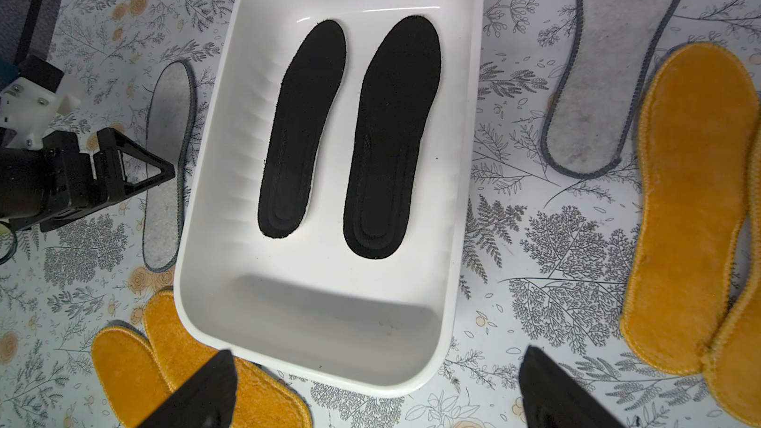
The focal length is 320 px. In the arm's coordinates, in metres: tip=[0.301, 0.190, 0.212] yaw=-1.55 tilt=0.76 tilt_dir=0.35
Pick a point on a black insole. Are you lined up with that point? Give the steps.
Black insole: pixel (312, 77)
Spot straight below the gripper: (442, 304)
Gap right in the picture: about -0.127 m
Gap up in the picture: about 0.219 m
Picture right, in the arm's axes = (cos(yaw), sin(yaw)) = (cos(-1.55), sin(-1.55)) = (0.021, -1.000)
Picture up, in the arm's axes = (-sin(yaw), cos(yaw)) = (1.000, 0.021)
Move = gap right * picture right + gap up * picture up = -0.127 * (0.021, -1.000) + 0.219 * (1.000, 0.021) = (0.216, 0.132) m
Target = tip + move = (0.301, 0.190) + (0.216, 0.132) = (0.517, 0.322) m
Distance to move = sqrt(0.216^2 + 0.132^2) = 0.253 m
Lined up (within 0.02 m)? 0.253 >= 0.02, so no
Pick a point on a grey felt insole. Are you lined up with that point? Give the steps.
Grey felt insole: pixel (171, 110)
Spot straight below the gripper: (442, 304)
Gap right in the picture: about -0.341 m
Gap up in the picture: about 0.217 m
Picture right, in the arm's axes = (cos(yaw), sin(yaw)) = (cos(-1.55), sin(-1.55)) = (0.021, -1.000)
Picture up, in the arm's axes = (-sin(yaw), cos(yaw)) = (1.000, 0.021)
Move = gap right * picture right + gap up * picture up = -0.341 * (0.021, -1.000) + 0.217 * (1.000, 0.021) = (0.210, 0.346) m
Target = tip + move = (0.301, 0.190) + (0.210, 0.346) = (0.511, 0.536) m
Distance to move = sqrt(0.210^2 + 0.346^2) = 0.405 m
Lined up (within 0.02 m)? 0.405 >= 0.02, so no
